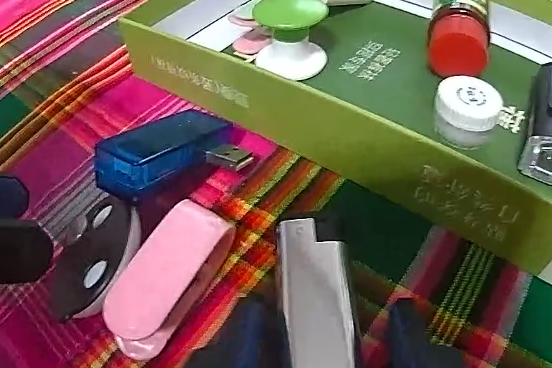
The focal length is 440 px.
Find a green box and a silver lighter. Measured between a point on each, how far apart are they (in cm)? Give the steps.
Green box: pixel (465, 180), depth ~ 12.5 cm
Silver lighter: pixel (323, 351), depth ~ 11.2 cm
Gap in the image plane ~ 6.2 cm
Depth gap = 12.5 - 11.2 = 1.3 cm
Distance = sqrt(gap in the image plane**2 + depth gap**2) = sqrt(6.2**2 + 1.3**2) = 6.3 cm
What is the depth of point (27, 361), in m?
0.114
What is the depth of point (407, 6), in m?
0.241
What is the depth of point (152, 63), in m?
0.183
